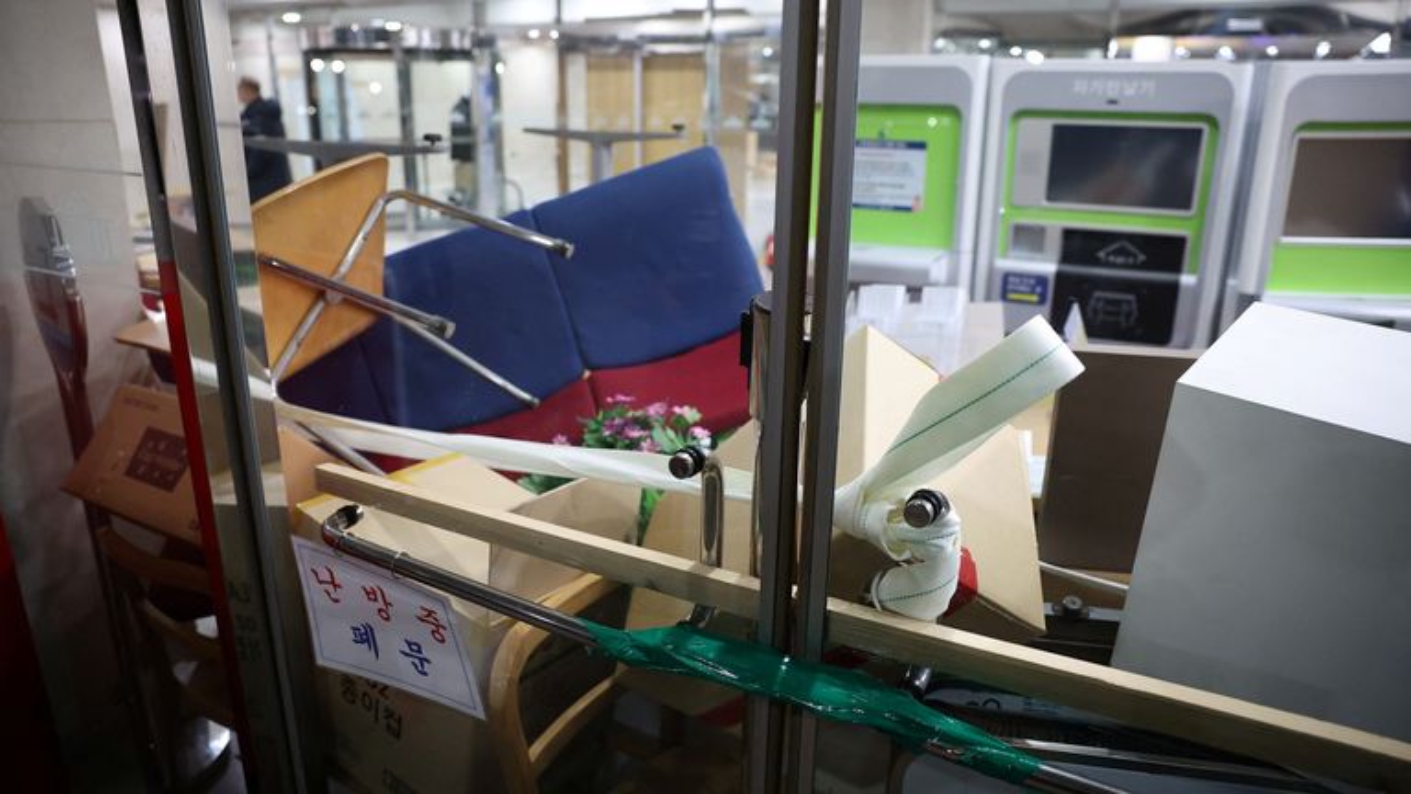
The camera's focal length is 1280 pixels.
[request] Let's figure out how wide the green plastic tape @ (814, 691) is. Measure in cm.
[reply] Around 5.0 cm
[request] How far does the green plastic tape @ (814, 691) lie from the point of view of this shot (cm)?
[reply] Around 141.9 cm
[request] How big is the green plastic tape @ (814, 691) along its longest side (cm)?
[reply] Around 52.5 cm
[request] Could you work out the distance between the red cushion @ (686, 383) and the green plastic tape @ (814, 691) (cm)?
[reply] Around 144.1 cm
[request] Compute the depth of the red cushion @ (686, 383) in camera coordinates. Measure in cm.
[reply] Around 280.6 cm
